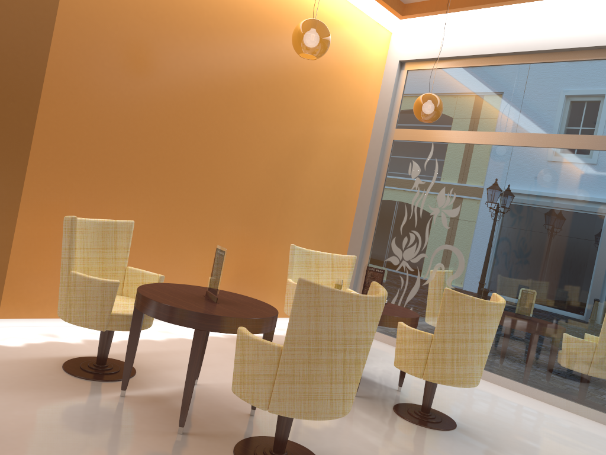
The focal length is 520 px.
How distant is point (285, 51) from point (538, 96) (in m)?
2.70

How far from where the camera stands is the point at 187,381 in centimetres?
284

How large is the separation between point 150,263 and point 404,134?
3538 mm

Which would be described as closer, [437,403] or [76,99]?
[76,99]

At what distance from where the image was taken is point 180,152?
4826mm

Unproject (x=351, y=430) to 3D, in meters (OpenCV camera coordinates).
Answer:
(0.32, 1.32, 3.41)

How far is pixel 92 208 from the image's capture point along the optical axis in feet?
14.2

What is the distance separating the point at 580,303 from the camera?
501 centimetres

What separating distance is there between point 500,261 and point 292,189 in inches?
93.7

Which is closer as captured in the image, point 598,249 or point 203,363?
point 203,363

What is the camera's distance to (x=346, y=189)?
6.64 metres

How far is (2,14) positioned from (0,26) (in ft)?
0.27

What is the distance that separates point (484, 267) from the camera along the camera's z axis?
569 centimetres

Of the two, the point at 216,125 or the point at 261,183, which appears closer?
the point at 216,125

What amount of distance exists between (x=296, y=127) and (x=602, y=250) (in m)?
3.31

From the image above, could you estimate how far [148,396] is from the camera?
3.30 meters

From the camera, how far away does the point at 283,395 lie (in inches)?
97.3

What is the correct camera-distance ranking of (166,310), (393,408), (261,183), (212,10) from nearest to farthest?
(166,310) < (393,408) < (212,10) < (261,183)

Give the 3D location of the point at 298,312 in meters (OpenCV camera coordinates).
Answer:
(-0.02, 0.39, 2.42)

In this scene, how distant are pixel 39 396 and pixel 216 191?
2645 millimetres

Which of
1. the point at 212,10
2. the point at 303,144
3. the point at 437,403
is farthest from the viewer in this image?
the point at 303,144

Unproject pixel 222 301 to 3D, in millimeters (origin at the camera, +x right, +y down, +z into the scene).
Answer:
(-502, 461, 3285)

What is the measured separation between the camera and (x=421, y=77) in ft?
21.4
